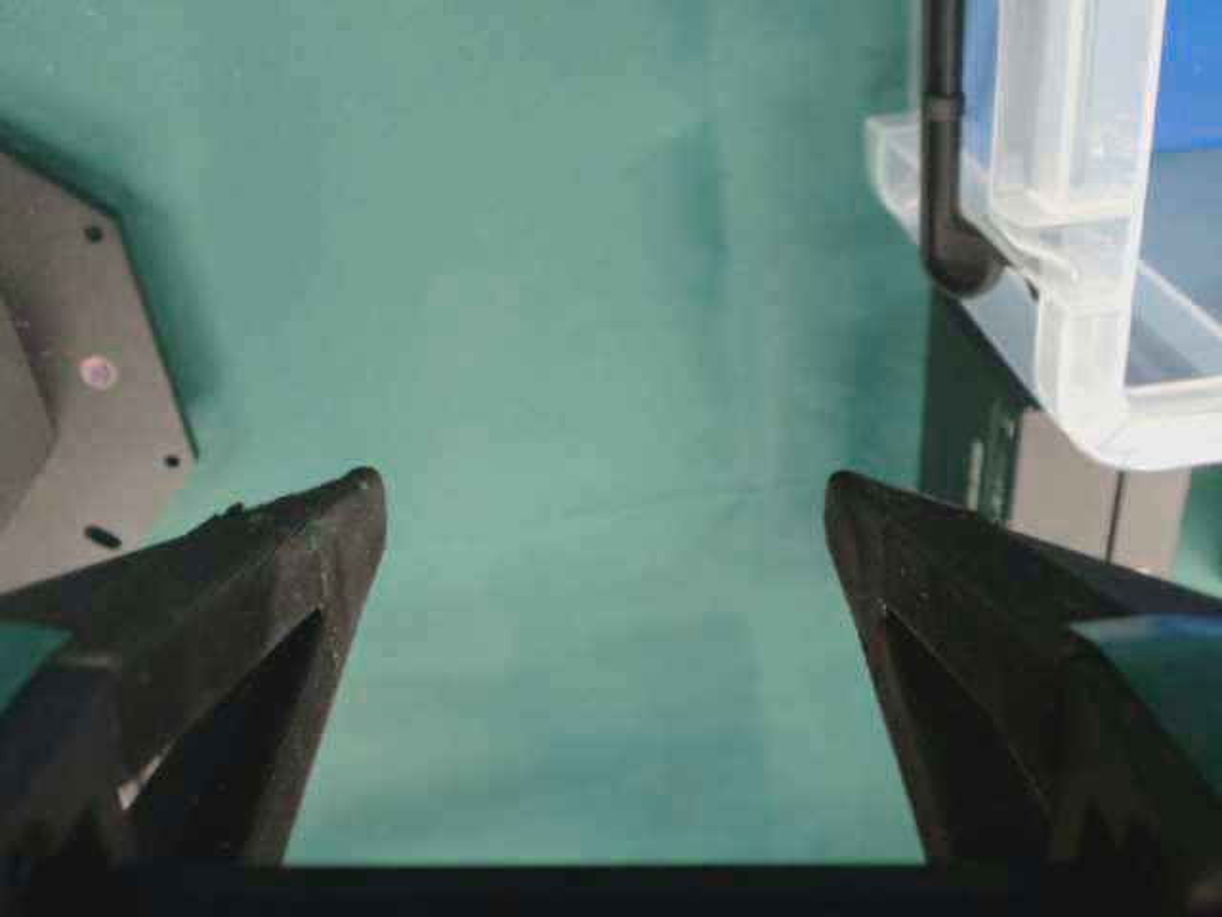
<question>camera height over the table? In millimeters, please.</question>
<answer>~376 millimetres</answer>
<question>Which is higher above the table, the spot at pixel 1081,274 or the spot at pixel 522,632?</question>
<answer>The spot at pixel 1081,274</answer>
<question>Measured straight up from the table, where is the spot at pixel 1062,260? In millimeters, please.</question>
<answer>~160 millimetres</answer>
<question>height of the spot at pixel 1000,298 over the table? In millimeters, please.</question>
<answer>~101 millimetres</answer>
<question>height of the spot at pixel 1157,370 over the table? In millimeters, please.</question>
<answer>~137 millimetres</answer>
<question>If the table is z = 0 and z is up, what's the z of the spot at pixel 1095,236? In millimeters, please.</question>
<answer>~160 millimetres</answer>
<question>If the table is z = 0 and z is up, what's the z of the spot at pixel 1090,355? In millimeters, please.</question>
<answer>~160 millimetres</answer>
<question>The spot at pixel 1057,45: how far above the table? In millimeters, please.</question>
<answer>~158 millimetres</answer>
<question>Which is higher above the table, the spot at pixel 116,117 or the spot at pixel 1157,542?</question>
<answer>The spot at pixel 1157,542</answer>
